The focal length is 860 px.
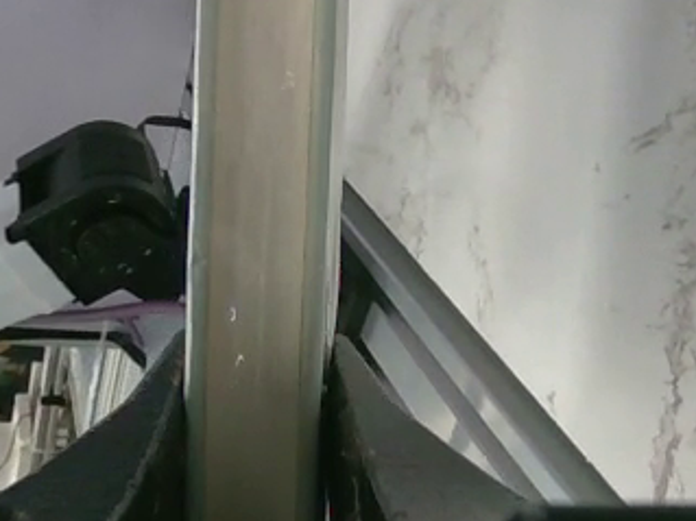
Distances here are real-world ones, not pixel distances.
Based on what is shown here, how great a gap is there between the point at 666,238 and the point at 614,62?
0.203 ft

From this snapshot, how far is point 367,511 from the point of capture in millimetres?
86

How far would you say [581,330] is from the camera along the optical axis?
0.28 metres

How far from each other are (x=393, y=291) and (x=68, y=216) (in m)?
0.16

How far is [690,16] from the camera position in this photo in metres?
0.25

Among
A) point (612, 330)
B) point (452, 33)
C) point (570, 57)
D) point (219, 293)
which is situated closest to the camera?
point (219, 293)

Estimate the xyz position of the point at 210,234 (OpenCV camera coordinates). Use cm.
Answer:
(-1.7, -0.3, 10.6)

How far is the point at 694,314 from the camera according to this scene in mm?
243

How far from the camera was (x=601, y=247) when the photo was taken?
0.28m

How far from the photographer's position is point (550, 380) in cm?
29.4

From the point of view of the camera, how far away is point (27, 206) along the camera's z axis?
41.6cm

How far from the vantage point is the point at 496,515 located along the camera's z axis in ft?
0.25

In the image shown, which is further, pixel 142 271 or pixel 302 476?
pixel 142 271

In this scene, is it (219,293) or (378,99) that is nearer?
(219,293)

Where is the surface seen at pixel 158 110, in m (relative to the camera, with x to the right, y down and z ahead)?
(-0.172, -0.136, 0.757)

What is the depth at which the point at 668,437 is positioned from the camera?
24.8 centimetres

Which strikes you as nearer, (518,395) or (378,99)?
(518,395)

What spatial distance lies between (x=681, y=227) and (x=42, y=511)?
0.21 metres

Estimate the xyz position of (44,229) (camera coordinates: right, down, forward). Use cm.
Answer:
(-14.6, -1.5, 40.0)

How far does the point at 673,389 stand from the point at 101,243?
0.874 ft

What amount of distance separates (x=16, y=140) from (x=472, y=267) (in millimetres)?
522

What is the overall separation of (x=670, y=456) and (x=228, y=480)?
0.575 ft

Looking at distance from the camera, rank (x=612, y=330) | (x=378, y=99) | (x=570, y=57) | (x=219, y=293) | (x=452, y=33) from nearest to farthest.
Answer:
1. (x=219, y=293)
2. (x=612, y=330)
3. (x=570, y=57)
4. (x=452, y=33)
5. (x=378, y=99)
